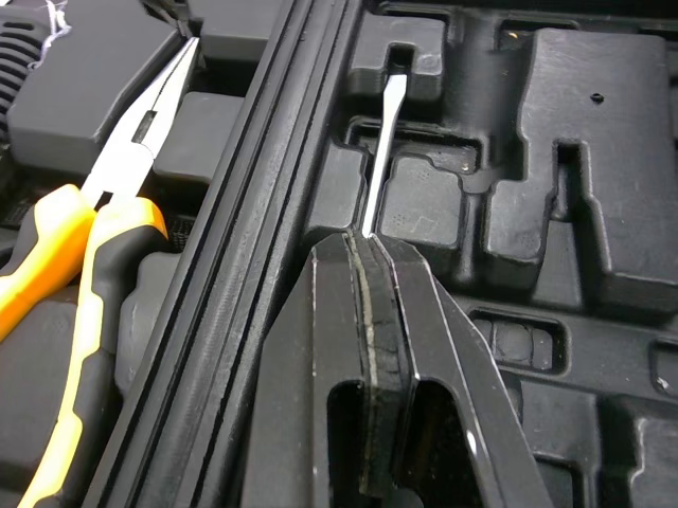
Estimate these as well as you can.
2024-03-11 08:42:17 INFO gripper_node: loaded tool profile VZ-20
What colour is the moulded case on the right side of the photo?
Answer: Black or dark grey
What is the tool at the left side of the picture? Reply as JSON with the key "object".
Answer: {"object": "pliers"}
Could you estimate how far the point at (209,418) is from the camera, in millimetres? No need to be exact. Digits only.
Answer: 80
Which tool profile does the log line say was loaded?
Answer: The log line says tool profile VZ-20 was loaded.
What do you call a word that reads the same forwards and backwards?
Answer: A palindrome
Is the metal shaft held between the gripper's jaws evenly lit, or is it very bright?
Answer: It is very bright and looks nearly white in the light.
